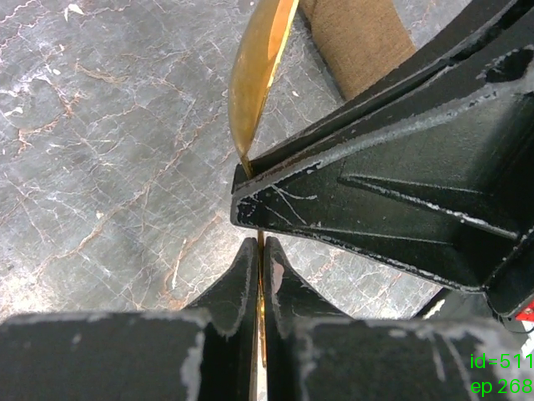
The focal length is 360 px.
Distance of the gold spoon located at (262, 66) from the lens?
Approximately 10.2 centimetres.
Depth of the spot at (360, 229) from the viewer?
Approximately 11.5 centimetres.
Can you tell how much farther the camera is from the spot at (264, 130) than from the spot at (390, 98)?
Approximately 17.5 centimetres.
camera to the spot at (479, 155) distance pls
Approximately 9.6 centimetres.
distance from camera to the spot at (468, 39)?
Approximately 9.0 centimetres.
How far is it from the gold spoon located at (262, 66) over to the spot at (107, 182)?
Approximately 16.0 centimetres.
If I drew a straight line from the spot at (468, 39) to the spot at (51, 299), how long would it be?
Approximately 23.6 centimetres.
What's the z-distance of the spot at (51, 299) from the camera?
Approximately 21.0 centimetres.
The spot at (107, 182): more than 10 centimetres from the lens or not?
Yes.
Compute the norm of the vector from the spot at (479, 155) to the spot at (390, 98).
Approximately 2.8 centimetres.
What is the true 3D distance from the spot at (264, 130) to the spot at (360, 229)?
Approximately 17.2 centimetres.
